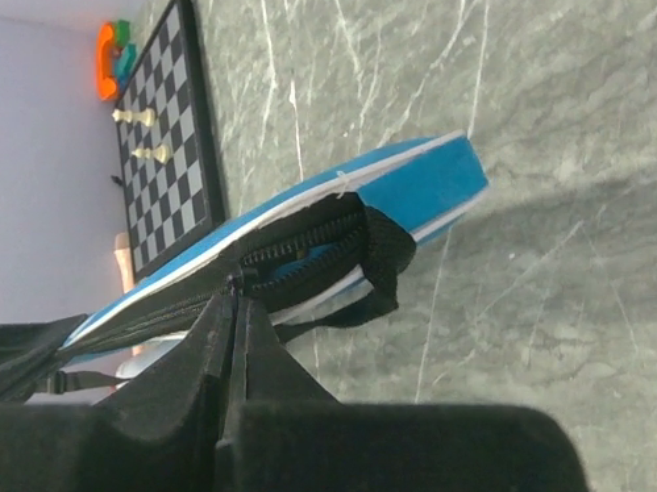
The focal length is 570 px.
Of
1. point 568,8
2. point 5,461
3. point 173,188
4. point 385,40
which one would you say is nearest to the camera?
point 5,461

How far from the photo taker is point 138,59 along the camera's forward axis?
2.696 feet

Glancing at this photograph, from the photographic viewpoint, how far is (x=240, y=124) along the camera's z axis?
0.614 metres

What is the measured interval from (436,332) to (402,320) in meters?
0.033

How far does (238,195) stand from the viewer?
62.4cm

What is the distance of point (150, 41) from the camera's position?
2.549 feet

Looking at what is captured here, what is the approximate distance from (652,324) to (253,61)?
1.449 feet

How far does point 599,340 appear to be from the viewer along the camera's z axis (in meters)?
0.308

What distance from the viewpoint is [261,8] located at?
56.9cm

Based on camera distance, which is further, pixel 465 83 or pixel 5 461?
pixel 465 83

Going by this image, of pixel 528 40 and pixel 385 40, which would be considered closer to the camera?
pixel 528 40

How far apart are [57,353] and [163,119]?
0.478 metres

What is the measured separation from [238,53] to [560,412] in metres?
0.470

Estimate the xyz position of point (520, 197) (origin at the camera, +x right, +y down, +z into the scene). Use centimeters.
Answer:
(10.9, -2.8, 34.2)

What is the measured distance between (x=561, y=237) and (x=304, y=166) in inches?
9.98

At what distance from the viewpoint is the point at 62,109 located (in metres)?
0.919

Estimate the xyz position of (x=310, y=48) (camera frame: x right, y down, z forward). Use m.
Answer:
(-0.017, -0.176, 0.502)

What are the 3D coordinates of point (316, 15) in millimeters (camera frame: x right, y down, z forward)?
(-11, -201, 493)

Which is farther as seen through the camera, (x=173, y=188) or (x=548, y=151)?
(x=173, y=188)

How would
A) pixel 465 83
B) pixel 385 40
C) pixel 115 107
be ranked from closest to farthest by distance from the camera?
1. pixel 465 83
2. pixel 385 40
3. pixel 115 107

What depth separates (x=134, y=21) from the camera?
907 mm

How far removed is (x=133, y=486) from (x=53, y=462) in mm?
16

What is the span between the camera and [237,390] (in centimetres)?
8.2
